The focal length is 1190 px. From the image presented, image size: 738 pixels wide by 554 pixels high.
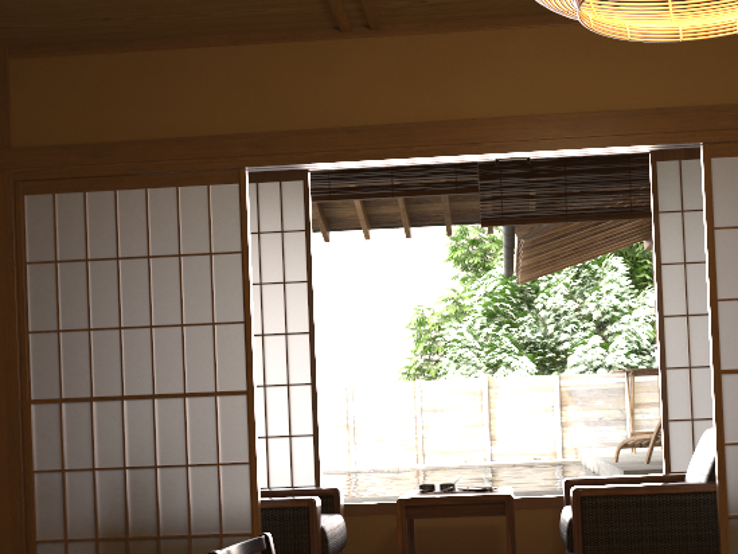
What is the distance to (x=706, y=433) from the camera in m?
5.66

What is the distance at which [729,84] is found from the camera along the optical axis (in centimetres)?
489

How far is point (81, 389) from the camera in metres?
8.74

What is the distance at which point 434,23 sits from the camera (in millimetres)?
5054

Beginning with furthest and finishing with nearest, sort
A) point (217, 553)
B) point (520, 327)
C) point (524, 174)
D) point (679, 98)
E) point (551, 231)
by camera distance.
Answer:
1. point (520, 327)
2. point (551, 231)
3. point (524, 174)
4. point (679, 98)
5. point (217, 553)

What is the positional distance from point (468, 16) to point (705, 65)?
99cm

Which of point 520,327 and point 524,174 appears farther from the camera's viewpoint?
point 520,327

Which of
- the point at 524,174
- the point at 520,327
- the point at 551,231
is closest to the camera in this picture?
the point at 524,174

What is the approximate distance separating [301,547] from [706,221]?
88.0 inches

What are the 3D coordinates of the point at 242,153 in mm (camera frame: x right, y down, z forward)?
(-523, -507, 5077)

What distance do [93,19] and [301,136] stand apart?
0.93 meters

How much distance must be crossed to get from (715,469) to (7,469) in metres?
2.95

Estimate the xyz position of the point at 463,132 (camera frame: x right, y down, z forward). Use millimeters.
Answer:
(390, -591, 4977)

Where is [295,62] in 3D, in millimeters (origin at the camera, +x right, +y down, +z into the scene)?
(-304, -888, 5113)

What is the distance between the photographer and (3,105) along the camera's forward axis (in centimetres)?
523

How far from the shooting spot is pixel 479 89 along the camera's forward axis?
5010mm

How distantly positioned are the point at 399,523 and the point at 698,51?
2.42 metres

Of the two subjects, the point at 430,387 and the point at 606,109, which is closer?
the point at 606,109

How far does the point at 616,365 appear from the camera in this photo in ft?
53.6

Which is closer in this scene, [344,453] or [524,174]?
[524,174]

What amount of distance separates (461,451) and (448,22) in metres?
8.04

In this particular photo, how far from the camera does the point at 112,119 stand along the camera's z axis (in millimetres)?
5177

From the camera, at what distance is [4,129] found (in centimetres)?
521
